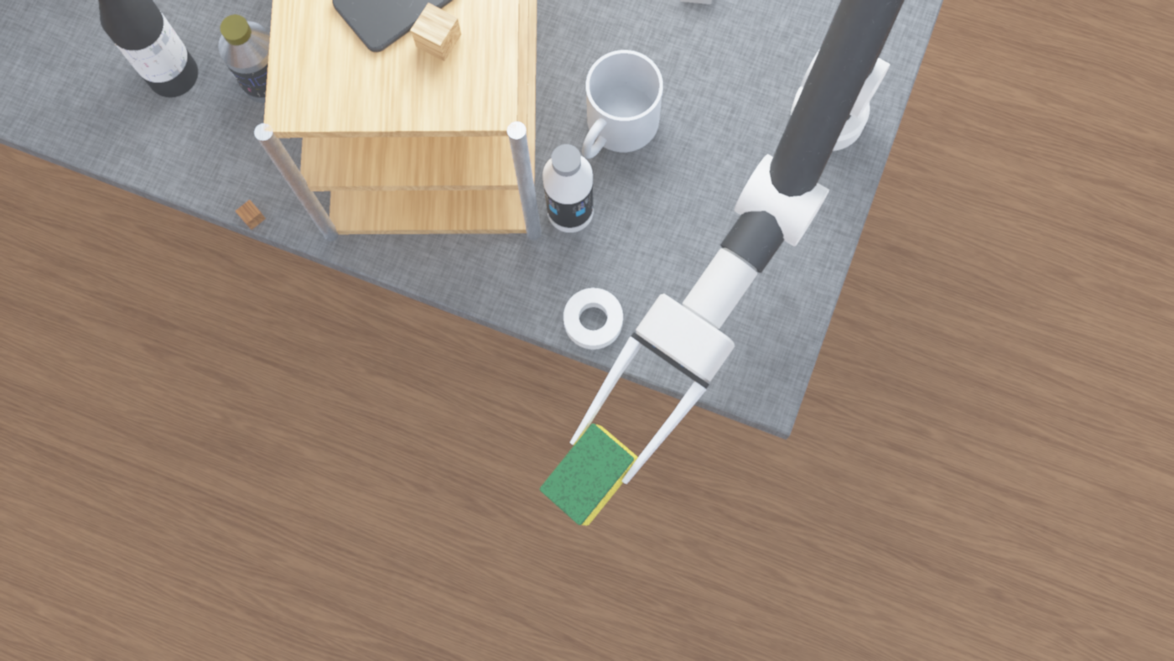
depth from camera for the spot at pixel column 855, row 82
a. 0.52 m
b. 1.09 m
b
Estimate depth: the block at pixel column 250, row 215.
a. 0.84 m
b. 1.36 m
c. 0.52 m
b
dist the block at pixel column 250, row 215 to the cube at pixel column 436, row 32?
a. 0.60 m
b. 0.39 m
b
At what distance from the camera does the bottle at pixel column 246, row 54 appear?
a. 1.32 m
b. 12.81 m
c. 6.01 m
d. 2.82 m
a
